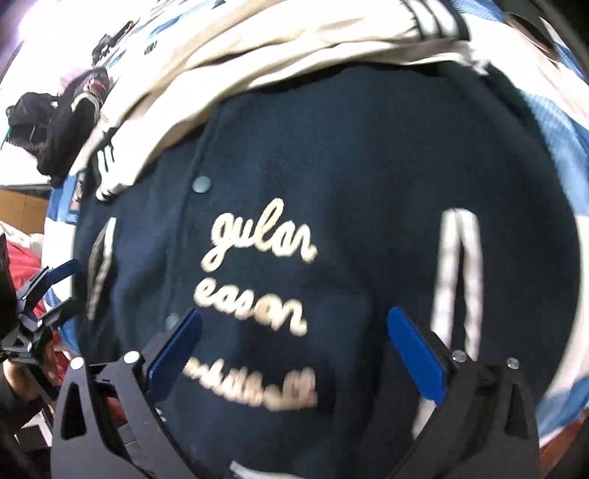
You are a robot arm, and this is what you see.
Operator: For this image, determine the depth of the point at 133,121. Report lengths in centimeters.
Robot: Around 20.7 cm.
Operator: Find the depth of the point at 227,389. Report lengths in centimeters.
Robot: Around 11.4 cm.
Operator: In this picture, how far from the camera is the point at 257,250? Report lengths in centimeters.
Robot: Around 13.2 cm.
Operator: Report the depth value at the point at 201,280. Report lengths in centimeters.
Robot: Around 13.8 cm.
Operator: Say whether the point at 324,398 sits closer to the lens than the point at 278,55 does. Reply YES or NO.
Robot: YES.
